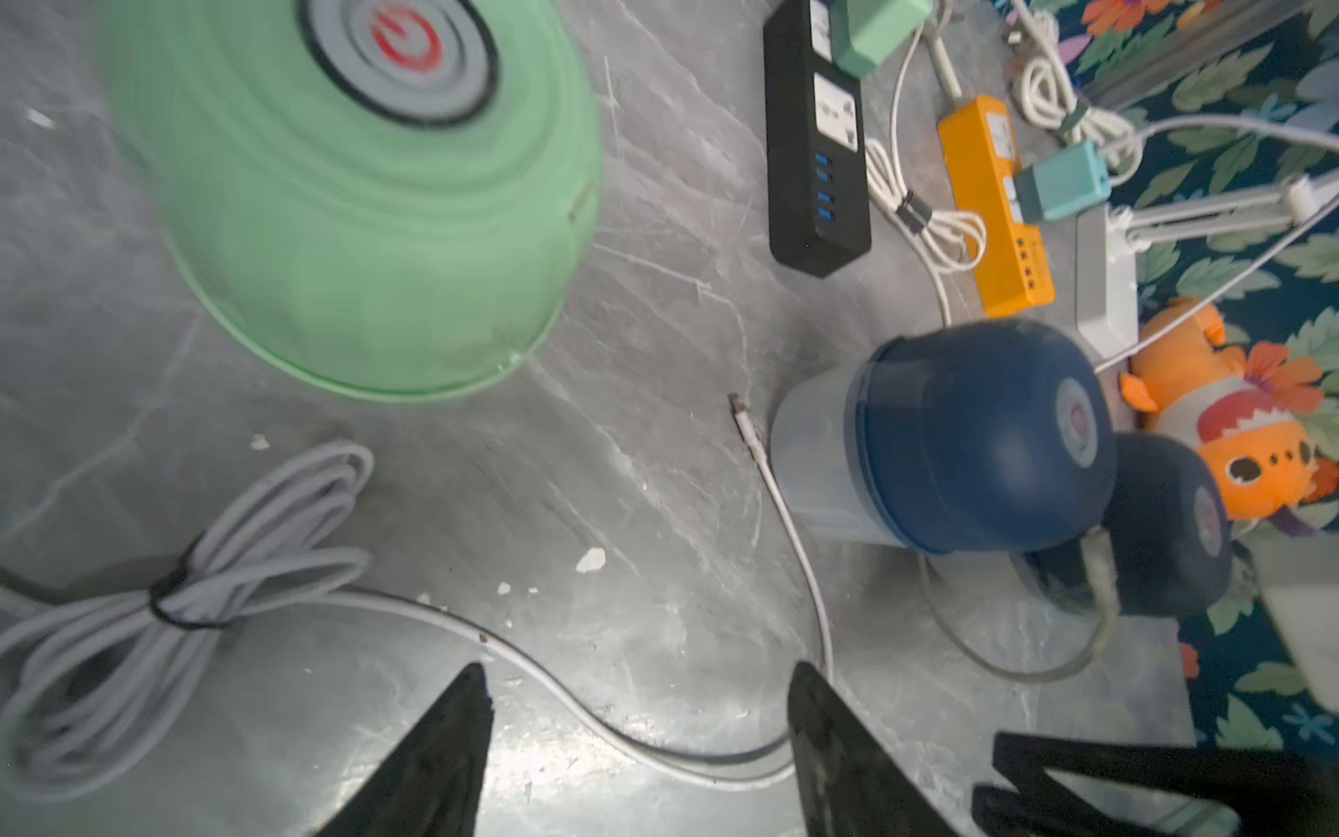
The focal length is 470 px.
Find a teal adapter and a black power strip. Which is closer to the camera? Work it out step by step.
Teal adapter: pixel (1067, 184), depth ≈ 34.3 cm
Black power strip: pixel (816, 114), depth ≈ 26.1 cm
Depths: 26.1 < 34.3
Closer: black power strip
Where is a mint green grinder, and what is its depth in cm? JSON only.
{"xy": [365, 146], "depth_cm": 7.3}
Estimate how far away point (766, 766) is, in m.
0.217
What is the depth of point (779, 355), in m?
0.261
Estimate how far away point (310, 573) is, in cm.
14.8
